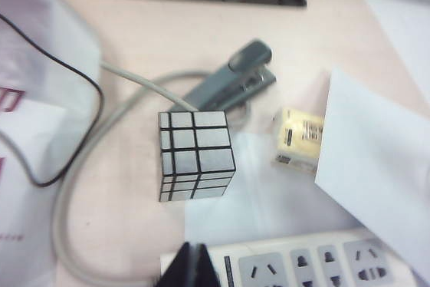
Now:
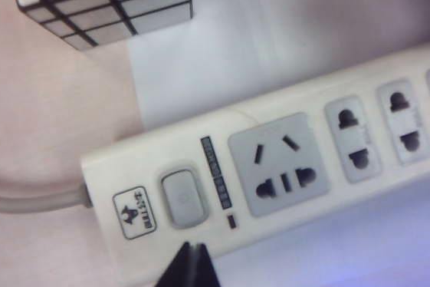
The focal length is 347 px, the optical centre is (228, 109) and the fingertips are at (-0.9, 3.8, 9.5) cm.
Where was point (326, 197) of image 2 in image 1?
out of view
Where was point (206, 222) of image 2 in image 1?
out of view
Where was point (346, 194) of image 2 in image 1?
out of view
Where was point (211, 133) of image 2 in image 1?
[230, 255]
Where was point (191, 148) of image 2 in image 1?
[218, 261]
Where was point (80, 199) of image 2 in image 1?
[147, 285]
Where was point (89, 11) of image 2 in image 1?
[186, 181]
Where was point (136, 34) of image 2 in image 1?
[192, 198]
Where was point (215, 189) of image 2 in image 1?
out of view
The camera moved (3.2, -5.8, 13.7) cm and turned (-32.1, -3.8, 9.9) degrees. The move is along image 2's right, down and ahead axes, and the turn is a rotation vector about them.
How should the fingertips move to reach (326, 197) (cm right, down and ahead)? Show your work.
Match in image 1: out of view, so can't triangulate
Depth: about 14.0 cm
Right of the camera = (x - centre x) * depth / focal length = (326 - 228) * 14.0 / 347 = 4.0 cm
Down from the camera = (y - centre y) * depth / focal length = (197 - 109) * 14.0 / 347 = 3.6 cm
From the fingertips = (right, down, depth) - fingertips = (4.0, 3.6, 14.0) - (-0.9, 3.8, 9.5) = (4.9, -0.2, 4.5) cm
Between the fingers? no
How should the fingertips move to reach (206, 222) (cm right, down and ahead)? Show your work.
Match in image 1: out of view, so can't triangulate
Depth: about 13.6 cm
Right of the camera = (x - centre x) * depth / focal length = (206 - 228) * 13.6 / 347 = -0.9 cm
Down from the camera = (y - centre y) * depth / focal length = (222 - 109) * 13.6 / 347 = 4.4 cm
From the fingertips = (right, down, depth) - fingertips = (-0.9, 4.4, 13.6) - (-0.9, 3.8, 9.5) = (0.0, 0.6, 4.1) cm
Between the fingers? no
